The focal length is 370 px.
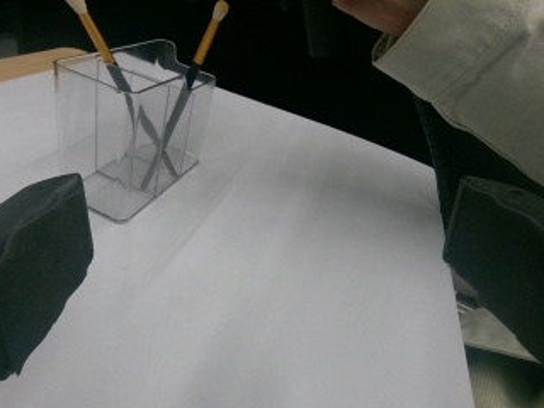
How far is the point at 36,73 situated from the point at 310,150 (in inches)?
13.75

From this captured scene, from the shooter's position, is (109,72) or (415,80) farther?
(415,80)

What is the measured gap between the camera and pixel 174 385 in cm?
18.4

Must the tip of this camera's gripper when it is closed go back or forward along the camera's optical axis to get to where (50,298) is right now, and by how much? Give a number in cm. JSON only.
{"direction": "back", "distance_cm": 4.5}

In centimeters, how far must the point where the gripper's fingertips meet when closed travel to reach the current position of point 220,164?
27.9

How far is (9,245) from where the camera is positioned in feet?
0.173

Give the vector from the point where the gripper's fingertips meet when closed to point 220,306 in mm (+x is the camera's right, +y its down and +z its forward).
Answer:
(-29, 70, 125)

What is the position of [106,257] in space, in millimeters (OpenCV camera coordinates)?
(-110, 36, 236)

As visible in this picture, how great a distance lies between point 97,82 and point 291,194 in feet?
0.688

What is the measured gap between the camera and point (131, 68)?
0.955 ft

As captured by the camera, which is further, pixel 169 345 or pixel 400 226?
pixel 400 226

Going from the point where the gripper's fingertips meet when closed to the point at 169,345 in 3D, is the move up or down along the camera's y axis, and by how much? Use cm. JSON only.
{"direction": "down", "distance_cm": 8.3}

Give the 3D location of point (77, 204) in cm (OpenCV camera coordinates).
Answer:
(-4.0, 0.0, 7.2)

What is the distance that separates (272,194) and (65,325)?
8.52 inches

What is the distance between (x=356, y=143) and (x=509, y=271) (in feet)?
1.542

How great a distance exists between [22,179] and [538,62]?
1.323ft

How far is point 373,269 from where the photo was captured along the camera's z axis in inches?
12.18

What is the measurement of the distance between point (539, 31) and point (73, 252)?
34.4cm

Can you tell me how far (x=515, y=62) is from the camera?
11.57 inches

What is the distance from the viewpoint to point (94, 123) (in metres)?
0.229

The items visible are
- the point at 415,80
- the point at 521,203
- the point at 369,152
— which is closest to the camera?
the point at 521,203

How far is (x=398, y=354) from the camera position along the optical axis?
24.5 cm

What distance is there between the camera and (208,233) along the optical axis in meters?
0.286

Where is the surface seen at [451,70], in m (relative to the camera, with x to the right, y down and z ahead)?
(0.146, -0.109, 0.313)

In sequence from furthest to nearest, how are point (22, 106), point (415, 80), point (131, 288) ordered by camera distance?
1. point (22, 106)
2. point (415, 80)
3. point (131, 288)

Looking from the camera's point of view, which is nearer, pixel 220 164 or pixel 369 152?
pixel 220 164

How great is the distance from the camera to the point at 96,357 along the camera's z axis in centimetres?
18.2
